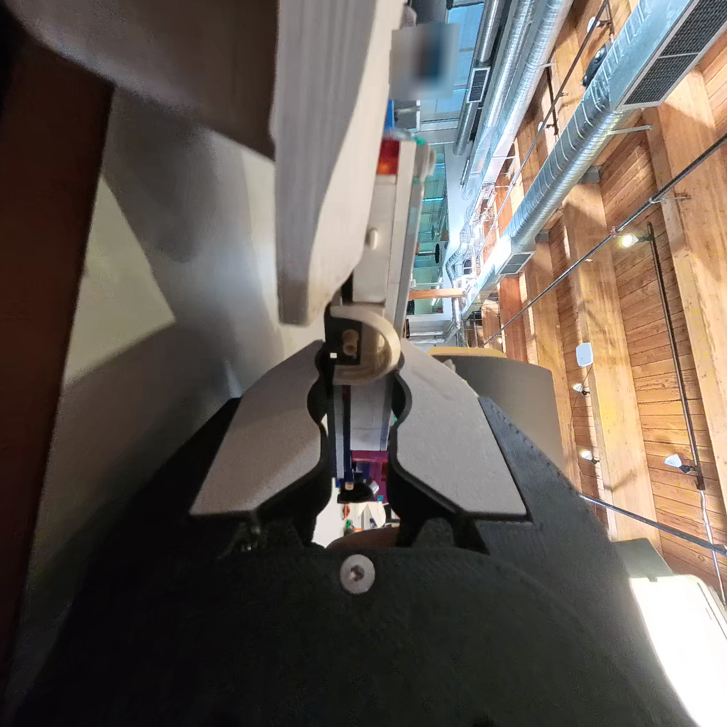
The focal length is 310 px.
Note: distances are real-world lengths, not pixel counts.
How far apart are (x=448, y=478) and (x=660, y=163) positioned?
3.754 m

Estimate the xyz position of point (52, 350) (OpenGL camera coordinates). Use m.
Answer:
(-0.066, 0.003, -0.064)

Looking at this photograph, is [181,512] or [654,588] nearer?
[181,512]

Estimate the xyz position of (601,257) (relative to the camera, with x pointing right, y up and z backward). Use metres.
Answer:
(2.742, 1.226, -3.520)

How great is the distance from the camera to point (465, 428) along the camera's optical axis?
3.26 inches

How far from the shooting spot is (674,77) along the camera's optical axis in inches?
80.14

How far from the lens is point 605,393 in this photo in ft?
10.643

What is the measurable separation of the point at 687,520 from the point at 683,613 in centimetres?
329.2

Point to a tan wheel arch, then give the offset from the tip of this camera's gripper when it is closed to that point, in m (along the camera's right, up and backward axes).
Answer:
(387, 346), offset (0.009, -0.003, 0.046)

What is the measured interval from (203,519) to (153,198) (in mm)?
92

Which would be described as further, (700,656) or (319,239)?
(700,656)

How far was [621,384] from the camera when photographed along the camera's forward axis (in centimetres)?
324.7

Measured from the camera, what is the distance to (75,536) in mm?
67

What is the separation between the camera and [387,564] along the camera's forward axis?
0.051m

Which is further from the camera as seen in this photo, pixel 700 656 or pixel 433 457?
pixel 700 656

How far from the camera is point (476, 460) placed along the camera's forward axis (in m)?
0.074

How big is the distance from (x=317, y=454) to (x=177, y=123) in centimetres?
11.9

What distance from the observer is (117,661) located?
41 mm
